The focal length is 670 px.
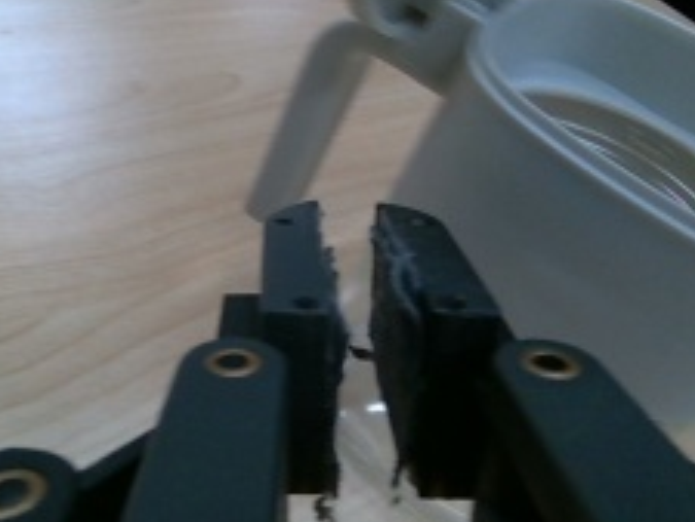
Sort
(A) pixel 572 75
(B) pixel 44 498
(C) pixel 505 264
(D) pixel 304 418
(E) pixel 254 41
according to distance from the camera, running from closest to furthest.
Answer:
(B) pixel 44 498 → (D) pixel 304 418 → (C) pixel 505 264 → (A) pixel 572 75 → (E) pixel 254 41

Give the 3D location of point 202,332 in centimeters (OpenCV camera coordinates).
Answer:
(-4.1, 2.0, 18.3)

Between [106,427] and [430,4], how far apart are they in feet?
0.392

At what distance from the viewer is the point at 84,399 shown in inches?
6.23

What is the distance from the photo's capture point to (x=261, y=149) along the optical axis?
0.805 feet

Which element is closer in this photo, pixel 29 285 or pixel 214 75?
pixel 29 285

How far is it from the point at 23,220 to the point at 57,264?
0.062 feet

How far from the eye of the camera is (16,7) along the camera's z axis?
0.839 feet

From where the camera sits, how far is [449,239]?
0.098 m

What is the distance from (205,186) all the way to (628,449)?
0.595 feet

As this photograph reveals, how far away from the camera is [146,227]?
0.202 metres

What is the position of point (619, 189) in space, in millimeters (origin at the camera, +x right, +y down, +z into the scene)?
(41, -11, 106)

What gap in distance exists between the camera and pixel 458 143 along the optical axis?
0.402ft

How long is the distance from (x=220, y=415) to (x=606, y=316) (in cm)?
7.8

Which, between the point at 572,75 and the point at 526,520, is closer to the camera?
the point at 526,520

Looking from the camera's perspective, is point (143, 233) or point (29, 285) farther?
point (143, 233)

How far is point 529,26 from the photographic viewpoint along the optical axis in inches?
5.62

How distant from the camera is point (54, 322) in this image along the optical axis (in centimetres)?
16.9

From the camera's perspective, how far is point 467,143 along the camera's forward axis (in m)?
0.120

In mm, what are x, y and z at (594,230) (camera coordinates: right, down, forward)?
(39, -5, 111)

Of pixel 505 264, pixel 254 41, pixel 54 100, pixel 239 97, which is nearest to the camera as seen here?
pixel 505 264

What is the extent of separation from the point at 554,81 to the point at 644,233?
58mm
